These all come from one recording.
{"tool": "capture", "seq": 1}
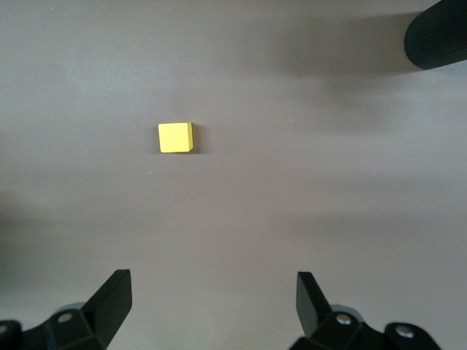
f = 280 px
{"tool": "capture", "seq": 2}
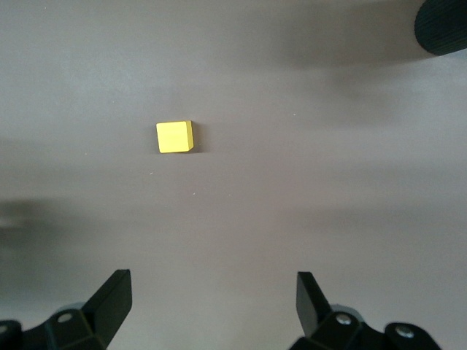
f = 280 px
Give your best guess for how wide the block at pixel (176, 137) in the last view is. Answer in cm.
5.5 centimeters.
